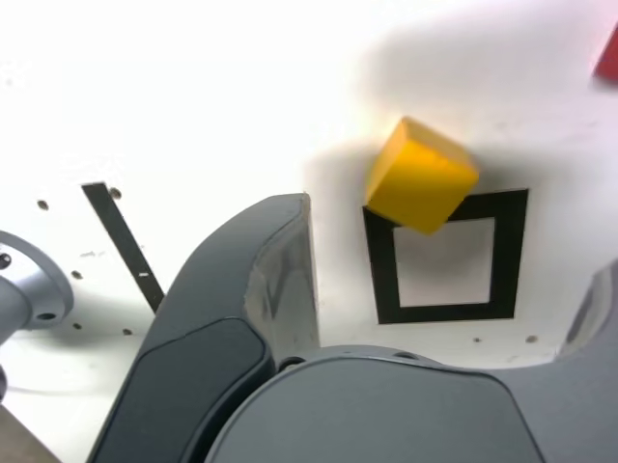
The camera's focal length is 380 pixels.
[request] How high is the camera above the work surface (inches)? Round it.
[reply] The camera is at 8 inches.
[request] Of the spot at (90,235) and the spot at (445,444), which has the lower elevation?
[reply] It's the spot at (90,235).
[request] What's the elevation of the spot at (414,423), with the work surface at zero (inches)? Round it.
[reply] It's 7 inches up.
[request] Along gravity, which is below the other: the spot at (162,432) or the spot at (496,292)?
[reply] The spot at (496,292) is lower.
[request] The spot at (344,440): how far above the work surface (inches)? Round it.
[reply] Its height is 7 inches.
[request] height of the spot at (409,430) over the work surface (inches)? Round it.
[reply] Its height is 7 inches.
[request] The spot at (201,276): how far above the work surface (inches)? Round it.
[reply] Its height is 6 inches.
